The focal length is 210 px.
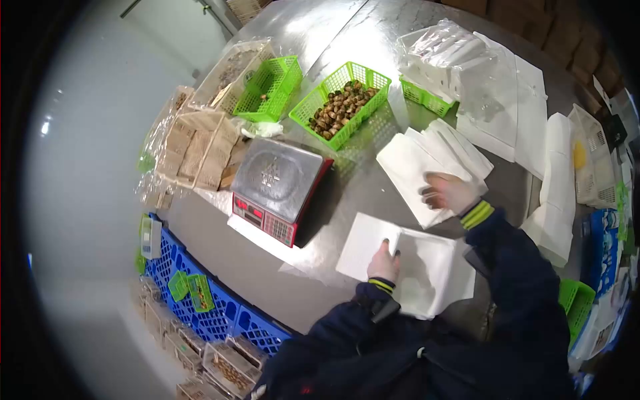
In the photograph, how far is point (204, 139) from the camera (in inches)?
35.91

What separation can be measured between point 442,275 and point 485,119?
58.3 cm

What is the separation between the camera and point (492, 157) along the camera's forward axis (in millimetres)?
566

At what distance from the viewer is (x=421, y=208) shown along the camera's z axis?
588mm

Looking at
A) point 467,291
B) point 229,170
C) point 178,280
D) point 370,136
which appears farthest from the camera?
point 178,280

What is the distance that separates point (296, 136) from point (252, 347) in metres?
1.45

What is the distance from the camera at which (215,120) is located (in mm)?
735

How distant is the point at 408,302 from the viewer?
49.7 centimetres

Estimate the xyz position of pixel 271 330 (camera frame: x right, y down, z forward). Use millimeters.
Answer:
(-480, 982, 1258)

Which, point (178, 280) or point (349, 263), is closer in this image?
point (349, 263)

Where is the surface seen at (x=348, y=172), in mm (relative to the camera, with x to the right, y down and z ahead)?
(44, -94, 703)

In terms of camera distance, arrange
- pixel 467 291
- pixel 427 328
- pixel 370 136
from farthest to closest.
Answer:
pixel 370 136, pixel 467 291, pixel 427 328

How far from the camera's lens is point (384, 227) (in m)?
0.57

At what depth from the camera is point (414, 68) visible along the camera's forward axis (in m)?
0.61

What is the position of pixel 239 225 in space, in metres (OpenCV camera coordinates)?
(-0.385, 0.103, 0.755)

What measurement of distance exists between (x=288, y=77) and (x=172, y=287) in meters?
2.03

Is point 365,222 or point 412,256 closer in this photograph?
point 412,256

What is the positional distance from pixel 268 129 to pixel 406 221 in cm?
62.9

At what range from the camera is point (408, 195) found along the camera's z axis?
61.0 cm

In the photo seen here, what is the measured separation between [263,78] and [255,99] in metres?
0.13

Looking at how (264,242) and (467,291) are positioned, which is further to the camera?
(264,242)

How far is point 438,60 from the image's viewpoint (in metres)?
0.49

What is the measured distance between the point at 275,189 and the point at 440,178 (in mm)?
472
